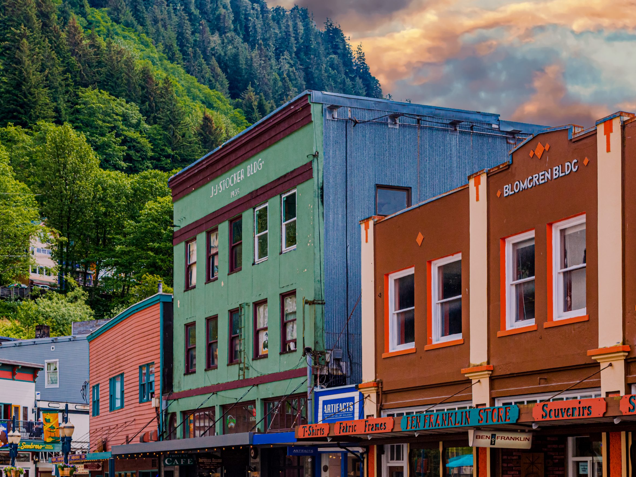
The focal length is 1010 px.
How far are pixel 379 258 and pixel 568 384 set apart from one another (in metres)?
5.92

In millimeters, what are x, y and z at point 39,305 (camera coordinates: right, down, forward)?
(-21277, 5117, 77157)

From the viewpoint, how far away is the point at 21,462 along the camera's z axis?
52045 millimetres

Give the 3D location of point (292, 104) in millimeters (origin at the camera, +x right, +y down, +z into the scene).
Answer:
(-626, -3239, 24543)

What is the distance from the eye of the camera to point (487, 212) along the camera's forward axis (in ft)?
57.0

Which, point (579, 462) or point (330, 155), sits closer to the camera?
point (579, 462)

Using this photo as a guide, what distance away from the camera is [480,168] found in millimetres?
25062

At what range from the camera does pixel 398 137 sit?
24.3 meters

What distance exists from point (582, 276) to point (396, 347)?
17.2 ft

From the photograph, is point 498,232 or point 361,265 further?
point 361,265

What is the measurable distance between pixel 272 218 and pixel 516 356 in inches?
410

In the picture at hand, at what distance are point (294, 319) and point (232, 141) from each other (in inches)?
231

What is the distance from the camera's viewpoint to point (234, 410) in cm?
2678

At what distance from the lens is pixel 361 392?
20585 millimetres

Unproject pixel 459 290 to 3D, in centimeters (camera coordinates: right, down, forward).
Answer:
(257, 95, 1835)

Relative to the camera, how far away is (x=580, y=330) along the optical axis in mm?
15123

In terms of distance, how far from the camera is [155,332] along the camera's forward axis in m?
31.4

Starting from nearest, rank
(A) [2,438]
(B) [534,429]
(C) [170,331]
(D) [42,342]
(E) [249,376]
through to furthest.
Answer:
(B) [534,429] → (E) [249,376] → (C) [170,331] → (A) [2,438] → (D) [42,342]

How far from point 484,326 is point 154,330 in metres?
16.4

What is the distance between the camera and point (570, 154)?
15631 mm

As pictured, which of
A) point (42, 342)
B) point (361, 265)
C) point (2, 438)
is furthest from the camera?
point (42, 342)

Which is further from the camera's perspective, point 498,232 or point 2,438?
point 2,438

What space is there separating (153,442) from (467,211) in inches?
493
